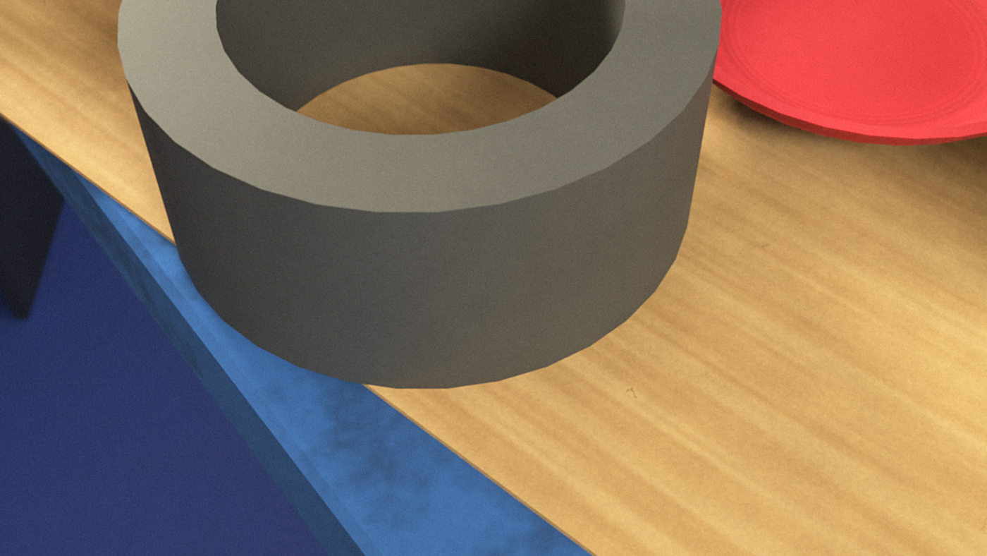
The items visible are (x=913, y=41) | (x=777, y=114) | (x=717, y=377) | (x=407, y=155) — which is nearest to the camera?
(x=407, y=155)

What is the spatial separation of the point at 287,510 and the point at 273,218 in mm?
1037

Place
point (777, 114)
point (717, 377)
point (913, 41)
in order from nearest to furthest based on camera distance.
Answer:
point (717, 377) → point (777, 114) → point (913, 41)

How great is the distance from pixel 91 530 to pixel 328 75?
101.0 centimetres

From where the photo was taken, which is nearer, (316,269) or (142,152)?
(316,269)

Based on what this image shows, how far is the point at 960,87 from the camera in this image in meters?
0.278

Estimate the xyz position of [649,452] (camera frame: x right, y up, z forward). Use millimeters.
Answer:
(28, -31, 221)

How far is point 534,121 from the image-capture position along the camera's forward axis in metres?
0.207

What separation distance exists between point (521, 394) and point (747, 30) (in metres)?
0.116

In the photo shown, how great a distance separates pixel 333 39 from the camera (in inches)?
10.85

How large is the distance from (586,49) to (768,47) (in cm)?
5.2

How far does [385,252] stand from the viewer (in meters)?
0.201

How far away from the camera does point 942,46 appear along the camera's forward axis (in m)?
0.288

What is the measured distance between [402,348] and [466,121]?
0.075m

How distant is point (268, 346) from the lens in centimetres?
23.4

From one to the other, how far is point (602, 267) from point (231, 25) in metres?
0.087

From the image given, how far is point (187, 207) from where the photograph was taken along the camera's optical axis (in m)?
0.218

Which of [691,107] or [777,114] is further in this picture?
[777,114]

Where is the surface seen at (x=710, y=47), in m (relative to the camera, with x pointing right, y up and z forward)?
(0.039, 0.041, 0.219)

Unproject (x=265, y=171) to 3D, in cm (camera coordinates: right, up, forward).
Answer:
(-3.7, 1.7, 19.9)

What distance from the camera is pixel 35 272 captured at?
1371 millimetres

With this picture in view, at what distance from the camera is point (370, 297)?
0.690 ft
